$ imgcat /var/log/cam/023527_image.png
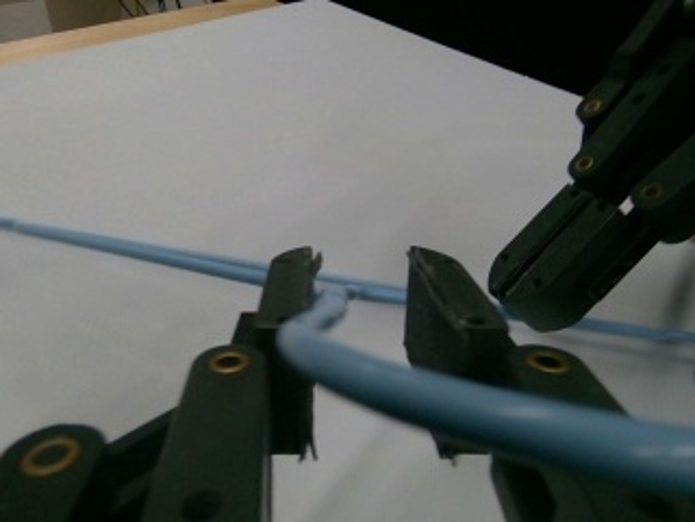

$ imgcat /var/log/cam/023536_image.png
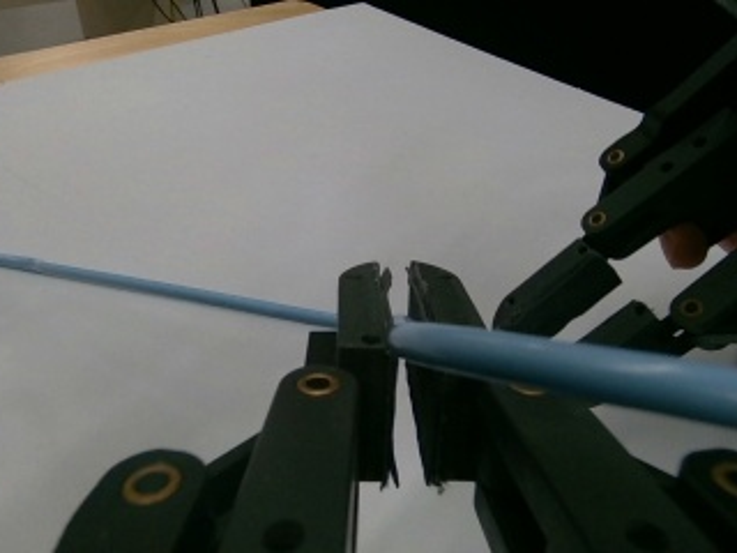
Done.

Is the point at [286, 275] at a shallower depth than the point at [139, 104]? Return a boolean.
True

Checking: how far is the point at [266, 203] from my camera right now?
28.2 cm

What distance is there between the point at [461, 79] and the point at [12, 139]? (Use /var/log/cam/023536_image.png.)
34.9 cm

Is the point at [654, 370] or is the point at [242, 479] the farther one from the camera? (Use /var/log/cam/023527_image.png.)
The point at [654, 370]

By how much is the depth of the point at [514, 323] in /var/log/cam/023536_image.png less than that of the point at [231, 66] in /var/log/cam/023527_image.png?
22.6 cm

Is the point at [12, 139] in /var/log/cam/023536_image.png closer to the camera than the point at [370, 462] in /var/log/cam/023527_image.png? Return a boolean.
False

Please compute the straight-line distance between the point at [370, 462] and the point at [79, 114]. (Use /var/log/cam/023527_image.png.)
28.7 cm

